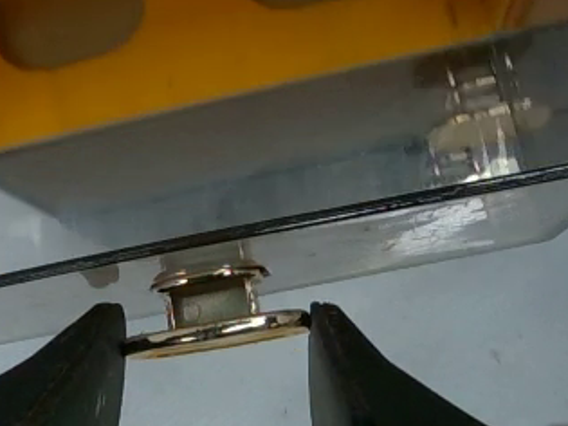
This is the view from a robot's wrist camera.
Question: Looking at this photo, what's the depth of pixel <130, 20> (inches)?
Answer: around 8.1 inches

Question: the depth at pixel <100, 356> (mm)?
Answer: around 118 millimetres

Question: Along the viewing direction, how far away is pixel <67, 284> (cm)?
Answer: around 14.1 centimetres

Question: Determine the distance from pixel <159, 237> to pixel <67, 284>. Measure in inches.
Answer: around 7.2 inches

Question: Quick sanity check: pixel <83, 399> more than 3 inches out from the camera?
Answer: yes

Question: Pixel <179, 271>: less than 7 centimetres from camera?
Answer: no

